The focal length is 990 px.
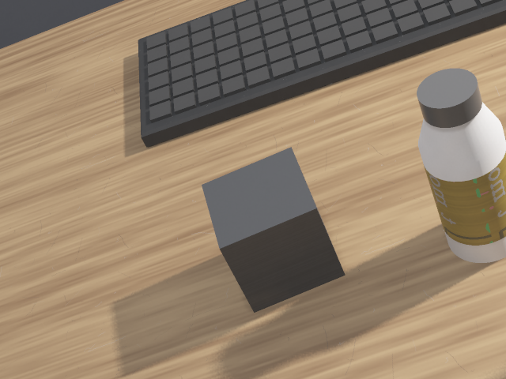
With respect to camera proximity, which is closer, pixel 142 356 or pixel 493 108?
pixel 142 356

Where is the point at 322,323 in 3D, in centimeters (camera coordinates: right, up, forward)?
(3.9, -7.5, 55.0)

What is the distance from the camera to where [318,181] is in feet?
2.078

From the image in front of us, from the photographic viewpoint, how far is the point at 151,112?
721 mm

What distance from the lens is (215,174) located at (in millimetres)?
674

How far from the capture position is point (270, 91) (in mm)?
698

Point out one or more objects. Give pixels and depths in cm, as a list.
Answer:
- bottle (464,164): 49.1 cm

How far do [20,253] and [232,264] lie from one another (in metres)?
0.205

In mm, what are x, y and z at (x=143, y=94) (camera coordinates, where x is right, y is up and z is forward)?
(-83, 72, 747)

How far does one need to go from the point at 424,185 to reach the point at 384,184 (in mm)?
25

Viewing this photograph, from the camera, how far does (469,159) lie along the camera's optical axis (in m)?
0.490

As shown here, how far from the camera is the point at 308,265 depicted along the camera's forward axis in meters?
0.558

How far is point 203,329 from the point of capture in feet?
1.892

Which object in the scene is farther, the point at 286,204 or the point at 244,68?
the point at 244,68

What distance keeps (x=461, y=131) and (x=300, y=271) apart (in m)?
0.130

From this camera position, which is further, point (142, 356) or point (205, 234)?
point (205, 234)

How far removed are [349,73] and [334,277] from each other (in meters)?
0.184

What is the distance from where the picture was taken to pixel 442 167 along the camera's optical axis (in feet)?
1.633
